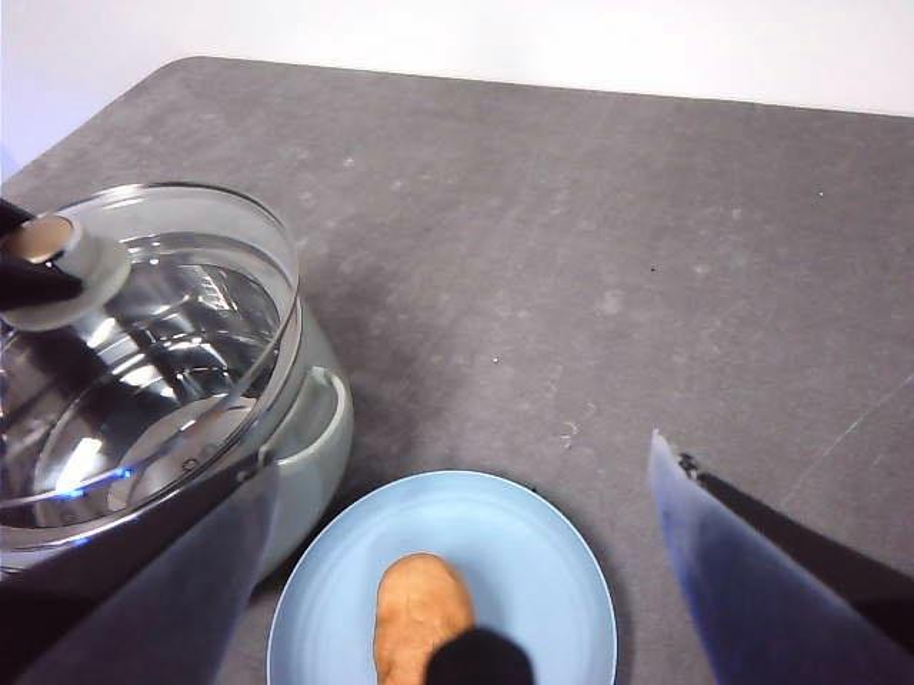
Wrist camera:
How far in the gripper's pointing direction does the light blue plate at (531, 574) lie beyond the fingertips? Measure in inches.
Approx. 8.1 inches.

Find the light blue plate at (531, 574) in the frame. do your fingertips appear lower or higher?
Higher.

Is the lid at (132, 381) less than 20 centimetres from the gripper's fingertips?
No.

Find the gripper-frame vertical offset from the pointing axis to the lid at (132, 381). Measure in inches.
Down 5.3 inches.

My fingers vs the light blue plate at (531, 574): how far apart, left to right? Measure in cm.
Right 4.0 centimetres.

